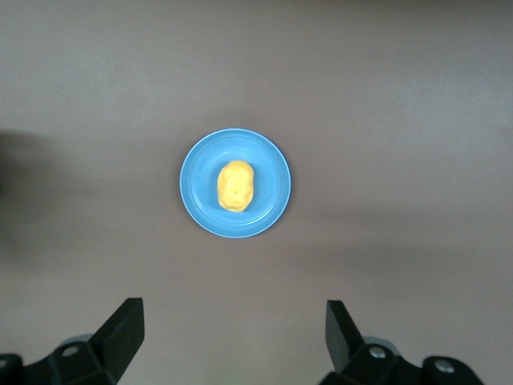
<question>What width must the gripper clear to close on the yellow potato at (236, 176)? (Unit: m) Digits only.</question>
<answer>0.060</answer>
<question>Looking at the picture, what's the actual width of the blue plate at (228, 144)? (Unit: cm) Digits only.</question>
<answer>20.1</answer>
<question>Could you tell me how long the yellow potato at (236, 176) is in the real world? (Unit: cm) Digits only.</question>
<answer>8.7</answer>
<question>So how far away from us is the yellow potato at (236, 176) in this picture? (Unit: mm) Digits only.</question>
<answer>524</answer>
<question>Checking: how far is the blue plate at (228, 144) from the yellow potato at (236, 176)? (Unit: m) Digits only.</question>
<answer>0.070</answer>
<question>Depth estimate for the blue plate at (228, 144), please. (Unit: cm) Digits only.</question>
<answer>55.9</answer>
